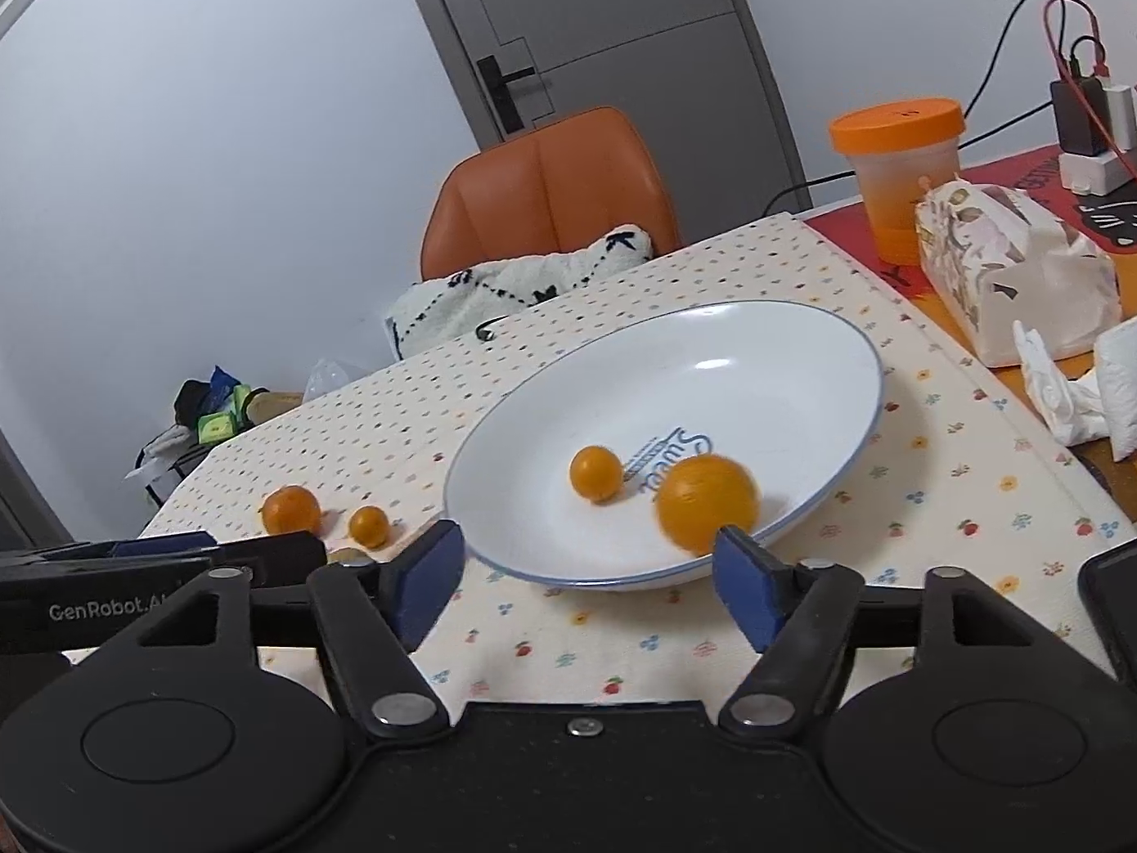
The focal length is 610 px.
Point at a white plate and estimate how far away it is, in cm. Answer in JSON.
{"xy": [774, 388], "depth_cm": 29.7}
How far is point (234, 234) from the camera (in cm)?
168.2
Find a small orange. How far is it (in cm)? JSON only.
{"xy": [592, 473], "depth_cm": 27.7}
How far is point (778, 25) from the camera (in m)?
1.37
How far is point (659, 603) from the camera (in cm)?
22.3
